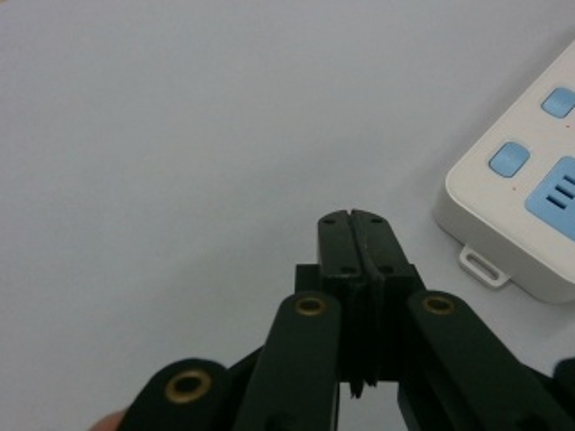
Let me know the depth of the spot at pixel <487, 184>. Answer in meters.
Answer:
0.158 metres
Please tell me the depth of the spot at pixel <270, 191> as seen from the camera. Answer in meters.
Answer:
0.206 metres
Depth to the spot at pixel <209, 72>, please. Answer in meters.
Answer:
0.254 metres
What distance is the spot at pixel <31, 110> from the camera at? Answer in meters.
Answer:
0.260 metres
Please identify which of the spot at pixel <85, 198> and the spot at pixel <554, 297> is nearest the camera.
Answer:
the spot at pixel <554, 297>
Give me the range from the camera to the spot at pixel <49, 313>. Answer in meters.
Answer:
0.193 metres
